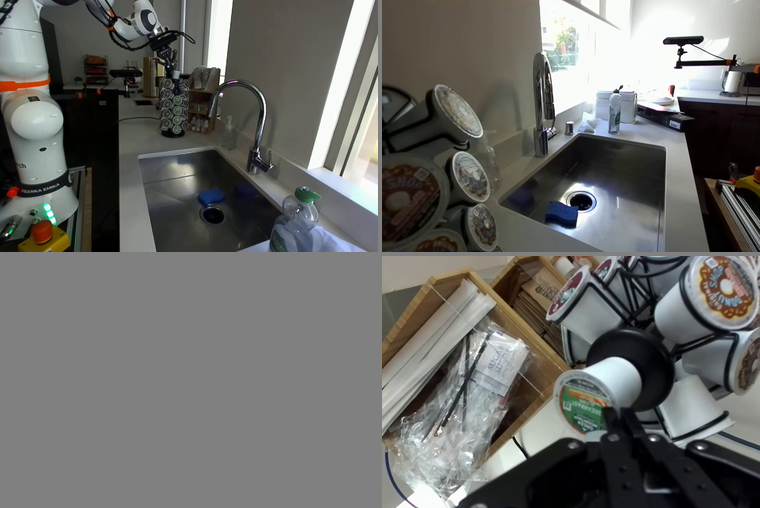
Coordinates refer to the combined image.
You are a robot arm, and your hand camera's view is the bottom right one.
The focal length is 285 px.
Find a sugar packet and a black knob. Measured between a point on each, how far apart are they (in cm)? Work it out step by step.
Sugar packet: pixel (500, 361), depth ≈ 31.5 cm
Black knob: pixel (650, 357), depth ≈ 19.1 cm
Gap in the image plane ≈ 12.9 cm
Depth gap = 31.5 − 19.1 = 12.4 cm
Distance = √(gap in the image plane² + depth gap²) = √(12.9² + 12.4²) = 17.9 cm
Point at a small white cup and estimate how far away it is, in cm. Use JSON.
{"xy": [599, 392], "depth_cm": 16.5}
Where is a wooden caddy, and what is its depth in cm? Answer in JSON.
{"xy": [549, 367], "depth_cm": 31.6}
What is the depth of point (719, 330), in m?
0.166
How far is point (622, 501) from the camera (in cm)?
8.0
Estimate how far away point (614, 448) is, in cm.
11.7
